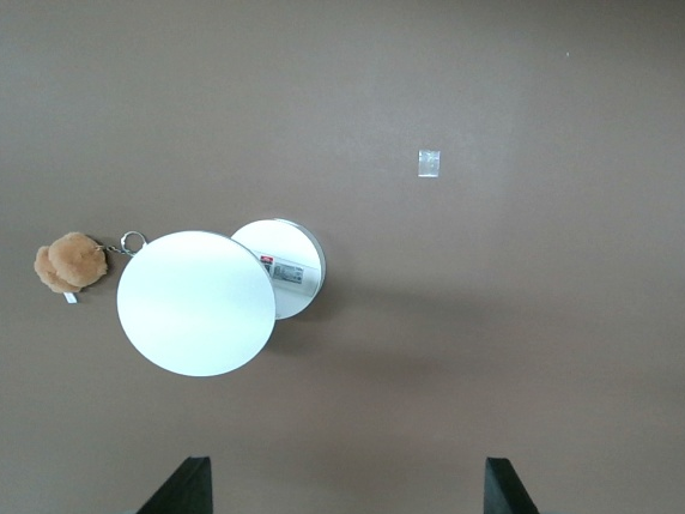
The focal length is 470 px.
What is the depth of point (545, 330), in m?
0.584
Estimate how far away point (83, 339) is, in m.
0.590
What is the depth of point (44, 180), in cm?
55.1
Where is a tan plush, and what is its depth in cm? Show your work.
Position in the image: (70, 264)
Edges: (41, 279), (100, 248)
Size in pixels = √((100 − 41)² + (279 − 248)²) = 67 px
Real size ≈ 7.4 cm
Distance from the camera = focal length × real size ÷ size in pixels = 470 × 7.4 ÷ 67 = 51.9 cm
